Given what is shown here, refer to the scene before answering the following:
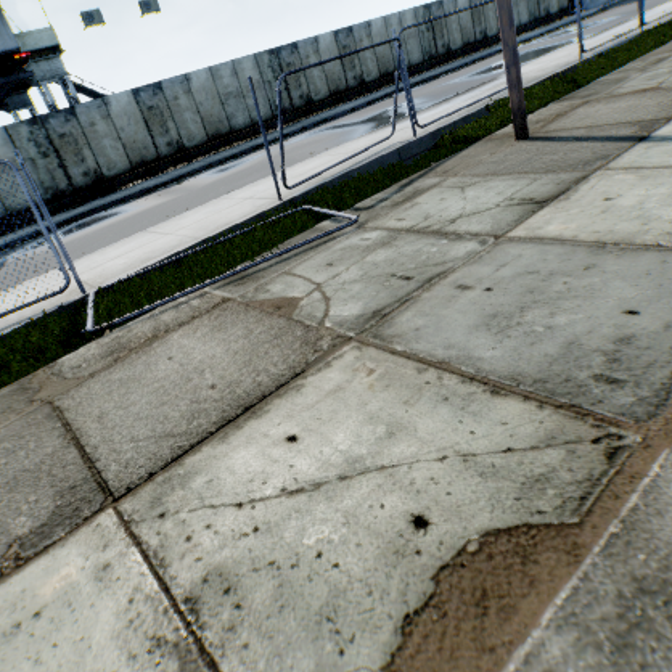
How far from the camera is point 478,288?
166 inches

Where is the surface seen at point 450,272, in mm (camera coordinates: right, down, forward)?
(1000, -581, 4609)

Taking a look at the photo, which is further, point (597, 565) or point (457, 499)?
point (457, 499)

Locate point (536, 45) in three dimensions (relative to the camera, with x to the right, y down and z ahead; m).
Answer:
(9.92, -14.56, 25.30)

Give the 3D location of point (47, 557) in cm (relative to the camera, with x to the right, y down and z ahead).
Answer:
(-159, 120, 283)

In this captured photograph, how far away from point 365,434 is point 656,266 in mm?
2471

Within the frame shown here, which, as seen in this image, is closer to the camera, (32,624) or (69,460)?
(32,624)

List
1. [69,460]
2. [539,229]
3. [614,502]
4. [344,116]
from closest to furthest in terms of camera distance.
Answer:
[614,502] < [69,460] < [539,229] < [344,116]

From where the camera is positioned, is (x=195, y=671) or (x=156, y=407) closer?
(x=195, y=671)

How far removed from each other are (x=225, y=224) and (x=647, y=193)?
6.22m

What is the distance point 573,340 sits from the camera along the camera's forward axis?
130 inches

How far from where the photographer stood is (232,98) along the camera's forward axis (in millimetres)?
21856

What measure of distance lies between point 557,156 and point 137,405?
6.02m

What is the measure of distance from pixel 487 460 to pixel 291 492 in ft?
3.31

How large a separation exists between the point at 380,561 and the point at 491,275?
2.74m

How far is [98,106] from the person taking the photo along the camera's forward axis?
1850 centimetres

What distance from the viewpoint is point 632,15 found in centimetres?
2479

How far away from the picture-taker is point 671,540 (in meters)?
2.09

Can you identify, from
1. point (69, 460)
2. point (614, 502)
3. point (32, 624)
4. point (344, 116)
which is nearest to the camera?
point (614, 502)

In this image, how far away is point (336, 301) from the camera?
4726 millimetres

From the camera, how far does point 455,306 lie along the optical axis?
4060mm

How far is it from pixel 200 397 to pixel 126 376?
3.54 ft

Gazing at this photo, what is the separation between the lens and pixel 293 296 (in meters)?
5.11
